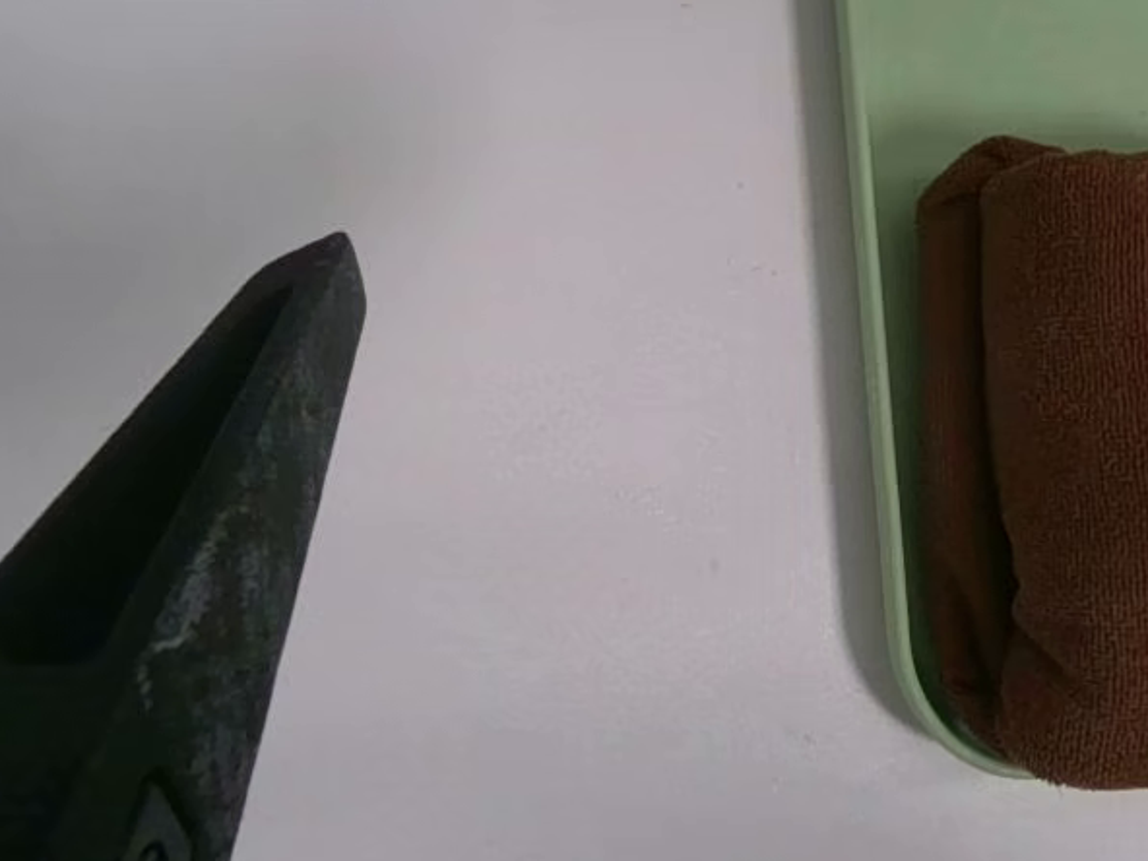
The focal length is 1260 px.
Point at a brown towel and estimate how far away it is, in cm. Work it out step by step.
Pixel: (1137, 656)
Endpoints: (1095, 154), (1145, 784)
Size in the image = sqrt((1145 - 1095)**2 + (784 - 154)**2) = 632 px
Real size ~ 12.4 cm
Distance from the camera = focal length * real size / size in the image = 1260 * 12.4 / 632 = 24.7 cm
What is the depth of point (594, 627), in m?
0.266
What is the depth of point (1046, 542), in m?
0.248
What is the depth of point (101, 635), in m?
0.076
